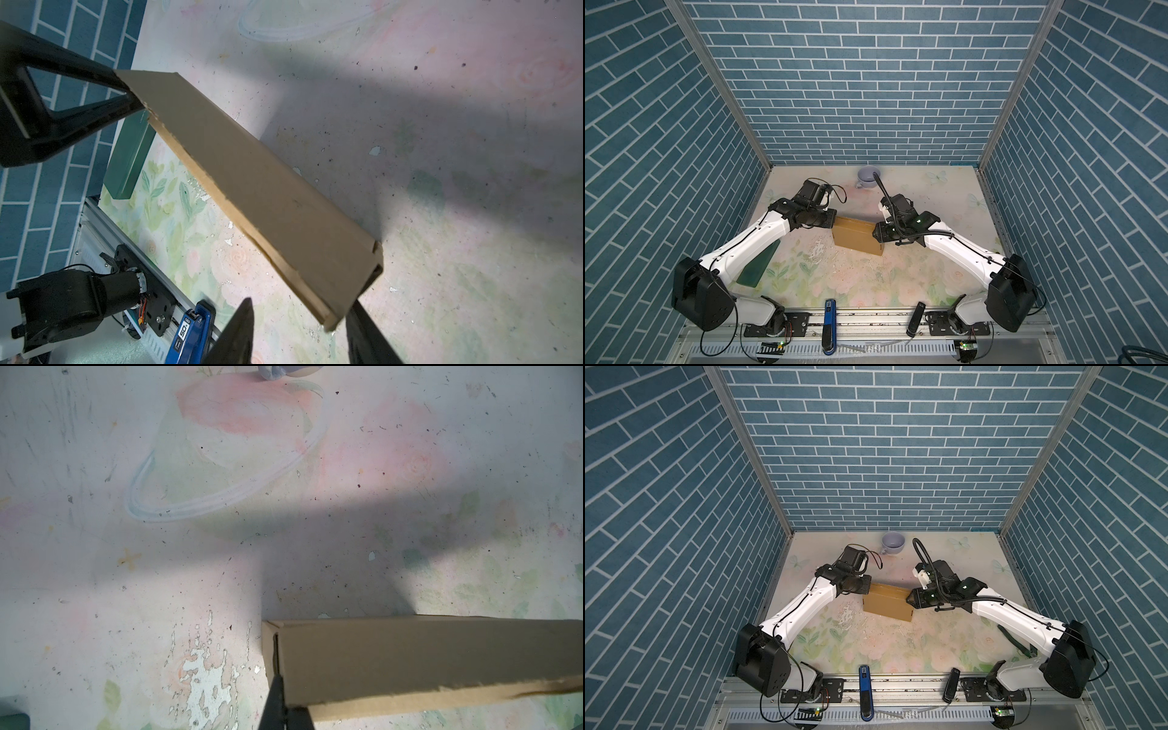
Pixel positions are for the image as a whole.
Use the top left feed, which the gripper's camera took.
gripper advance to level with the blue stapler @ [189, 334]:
0.113 m.
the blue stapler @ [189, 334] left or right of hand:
Left.
